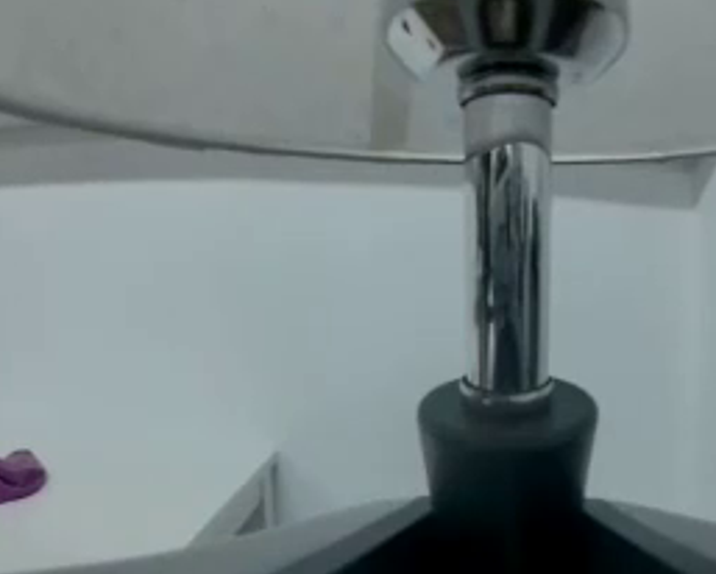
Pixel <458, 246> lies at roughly 81.5 cm from the camera.
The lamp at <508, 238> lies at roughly 7.9 cm from the camera.
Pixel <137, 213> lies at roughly 92.0 cm from the camera.
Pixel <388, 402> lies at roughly 82.2 cm from the camera.
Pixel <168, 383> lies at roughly 88.9 cm from the camera.
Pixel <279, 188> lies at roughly 87.0 cm from the camera.
